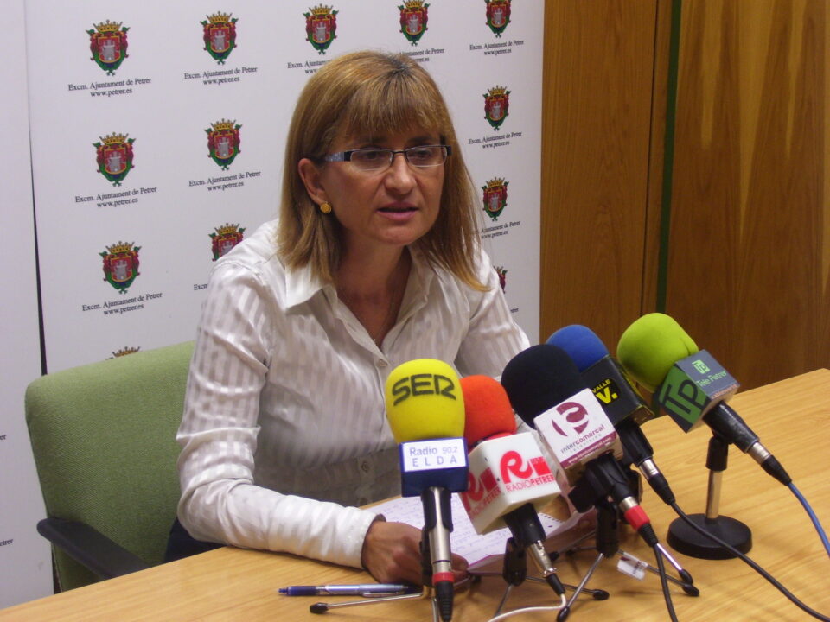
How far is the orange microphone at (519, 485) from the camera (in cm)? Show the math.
Edges: (498, 381), (509, 585)
Real size across the line of sight ≈ 21.4 cm
Size in pixels = sqrt((509 - 498)^2 + (585 - 381)^2) = 204 px
Focal length ≈ 1680 px
Depth = focal length * real size / size in pixels = 1680 * 21.4 / 204 = 176.2 cm
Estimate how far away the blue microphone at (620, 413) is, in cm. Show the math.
Edges: (559, 329), (674, 503)
Real size across the line of sight ≈ 23.0 cm
Size in pixels = sqrt((674 - 559)^2 + (503 - 329)^2) = 209 px
Depth = focal length * real size / size in pixels = 1680 * 23.0 / 209 = 184.9 cm
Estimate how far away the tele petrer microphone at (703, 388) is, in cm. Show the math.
Edges: (628, 327), (791, 482)
Real size across the line of sight ≈ 25.2 cm
Size in pixels = sqrt((791 - 628)^2 + (482 - 327)^2) = 225 px
Depth = focal length * real size / size in pixels = 1680 * 25.2 / 225 = 188.2 cm
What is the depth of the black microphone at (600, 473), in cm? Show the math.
Edges: (527, 348), (653, 546)
Real size across the line of sight ≈ 24.6 cm
Size in pixels = sqrt((653 - 527)^2 + (546 - 348)^2) = 235 px
Depth = focal length * real size / size in pixels = 1680 * 24.6 / 235 = 175.9 cm
